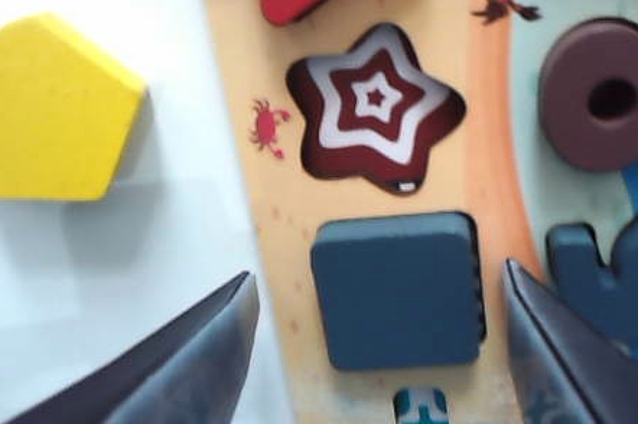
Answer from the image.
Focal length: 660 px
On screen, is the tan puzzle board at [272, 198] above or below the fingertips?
In the 2D image, the tan puzzle board at [272, 198] is above the fingertips.
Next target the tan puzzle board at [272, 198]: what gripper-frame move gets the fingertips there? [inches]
0.9 inches to the left, 0.7 inches up and 0.3 inches forward in the hand's frame.
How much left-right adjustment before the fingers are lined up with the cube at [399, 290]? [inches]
0.2 inches to the right to line up with the cube at [399, 290].
